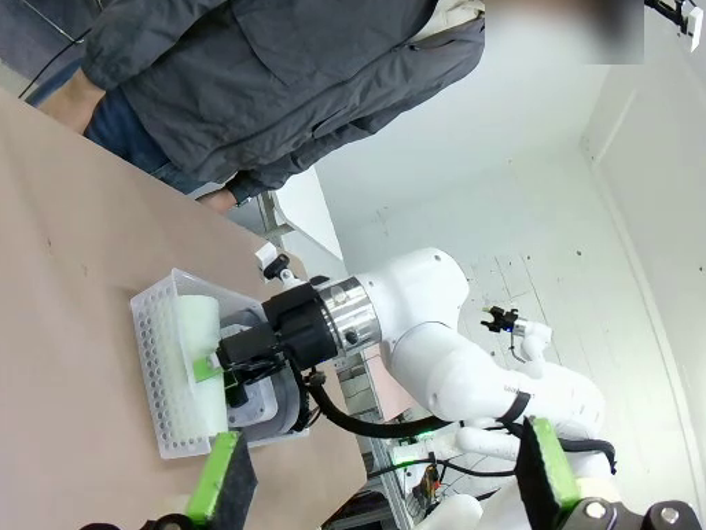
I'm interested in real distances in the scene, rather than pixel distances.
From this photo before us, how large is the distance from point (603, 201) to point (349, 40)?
143.12 inches

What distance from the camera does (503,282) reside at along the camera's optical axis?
385.4 centimetres

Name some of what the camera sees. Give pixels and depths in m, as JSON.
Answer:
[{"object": "basket", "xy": [162, 375], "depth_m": 0.511}]

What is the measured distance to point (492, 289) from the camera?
3.872 meters

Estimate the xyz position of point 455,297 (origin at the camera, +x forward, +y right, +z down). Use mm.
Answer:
(598, 125, 39)

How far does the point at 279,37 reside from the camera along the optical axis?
0.640m

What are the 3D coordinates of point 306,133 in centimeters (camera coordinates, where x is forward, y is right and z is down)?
(81.1, -7.6, -21.9)

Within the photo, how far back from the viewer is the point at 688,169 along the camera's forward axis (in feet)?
7.989

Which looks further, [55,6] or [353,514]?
[353,514]

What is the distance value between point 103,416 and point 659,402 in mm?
3799

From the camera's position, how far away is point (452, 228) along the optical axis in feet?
13.479

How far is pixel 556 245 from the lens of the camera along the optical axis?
12.279 ft

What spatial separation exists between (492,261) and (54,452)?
3.829 meters

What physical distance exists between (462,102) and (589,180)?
1.397 meters

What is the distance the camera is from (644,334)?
3304 millimetres

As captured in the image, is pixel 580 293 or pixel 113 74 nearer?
pixel 113 74

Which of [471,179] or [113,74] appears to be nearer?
[113,74]

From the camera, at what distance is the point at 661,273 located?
3.099 meters
